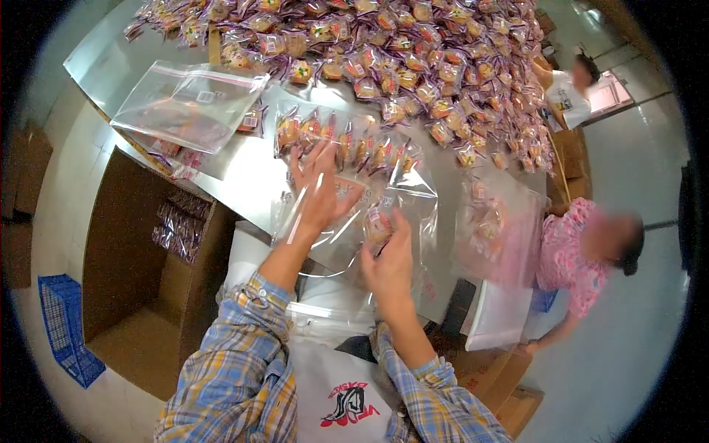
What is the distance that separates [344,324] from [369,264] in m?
0.21

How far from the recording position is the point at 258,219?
1.320 feet

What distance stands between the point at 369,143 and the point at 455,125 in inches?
13.01

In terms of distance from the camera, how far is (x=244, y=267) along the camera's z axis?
473 mm

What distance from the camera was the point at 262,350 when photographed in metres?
0.26

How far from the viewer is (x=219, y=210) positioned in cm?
47.0

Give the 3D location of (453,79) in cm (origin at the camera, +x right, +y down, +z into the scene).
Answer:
(30.2, -40.8, 51.9)

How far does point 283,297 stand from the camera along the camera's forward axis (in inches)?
13.30

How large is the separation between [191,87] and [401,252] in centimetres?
56.6

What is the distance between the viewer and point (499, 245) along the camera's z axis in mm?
644

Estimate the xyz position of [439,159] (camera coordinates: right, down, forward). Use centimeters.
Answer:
(25.2, -16.8, 58.9)

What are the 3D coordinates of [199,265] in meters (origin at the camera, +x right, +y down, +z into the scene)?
(-0.369, 0.113, 0.462)

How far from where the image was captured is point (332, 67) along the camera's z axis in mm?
462

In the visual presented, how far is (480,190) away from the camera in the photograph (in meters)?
0.59

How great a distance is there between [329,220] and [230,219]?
26.9cm

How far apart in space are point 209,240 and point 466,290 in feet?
2.27

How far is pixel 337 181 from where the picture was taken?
47.3 cm
